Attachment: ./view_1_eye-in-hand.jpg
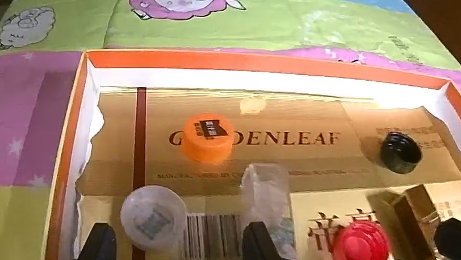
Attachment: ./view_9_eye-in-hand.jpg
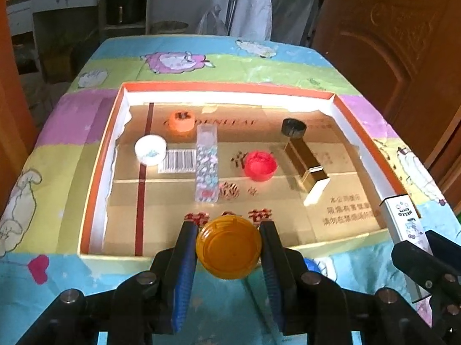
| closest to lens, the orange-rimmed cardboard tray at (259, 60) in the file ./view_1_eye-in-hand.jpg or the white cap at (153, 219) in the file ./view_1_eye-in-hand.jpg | white cap |
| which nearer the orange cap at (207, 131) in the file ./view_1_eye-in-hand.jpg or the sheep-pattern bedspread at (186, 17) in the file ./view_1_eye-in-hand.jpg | orange cap |
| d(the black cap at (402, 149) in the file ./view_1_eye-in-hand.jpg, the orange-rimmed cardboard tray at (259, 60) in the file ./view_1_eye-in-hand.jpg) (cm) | 11.5 |
